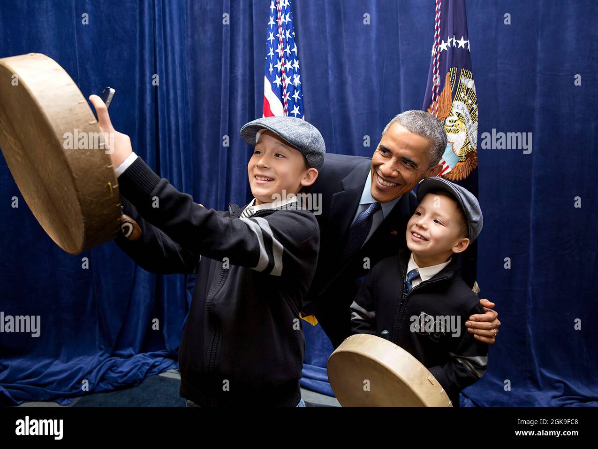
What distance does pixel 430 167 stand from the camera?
6.30 feet

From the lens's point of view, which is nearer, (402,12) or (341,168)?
(341,168)

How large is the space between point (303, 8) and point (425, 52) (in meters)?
0.89

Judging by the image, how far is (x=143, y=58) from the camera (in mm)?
3249

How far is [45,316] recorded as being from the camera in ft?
10.5

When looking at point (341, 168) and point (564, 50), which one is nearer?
point (341, 168)

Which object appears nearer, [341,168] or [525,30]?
[341,168]

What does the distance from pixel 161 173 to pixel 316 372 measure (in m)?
1.84

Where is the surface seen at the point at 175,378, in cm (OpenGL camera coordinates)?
(-87, -109, -317)

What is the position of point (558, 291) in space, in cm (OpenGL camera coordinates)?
(170, -44, -295)

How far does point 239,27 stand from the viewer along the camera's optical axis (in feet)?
10.6

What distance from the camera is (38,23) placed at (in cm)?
300

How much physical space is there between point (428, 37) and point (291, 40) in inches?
35.5

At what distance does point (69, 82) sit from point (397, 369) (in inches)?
47.8

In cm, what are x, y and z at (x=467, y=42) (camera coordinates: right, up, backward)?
(91, 97, -242)

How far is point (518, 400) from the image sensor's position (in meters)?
2.94

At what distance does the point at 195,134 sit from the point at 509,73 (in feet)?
7.31

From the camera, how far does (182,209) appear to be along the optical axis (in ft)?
3.55

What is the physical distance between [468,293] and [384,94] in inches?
70.9

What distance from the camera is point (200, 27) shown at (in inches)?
131

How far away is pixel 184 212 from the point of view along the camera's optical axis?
108cm
